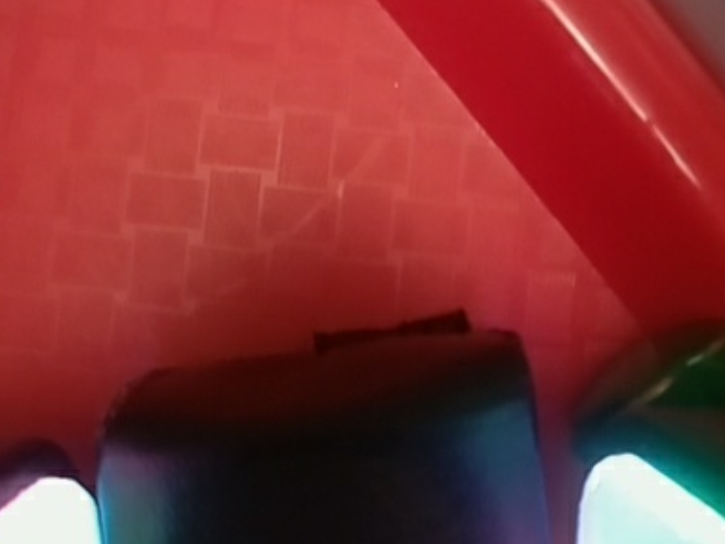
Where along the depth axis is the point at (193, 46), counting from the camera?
92 mm
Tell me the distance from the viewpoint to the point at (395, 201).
97 mm
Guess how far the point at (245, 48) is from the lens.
94 mm
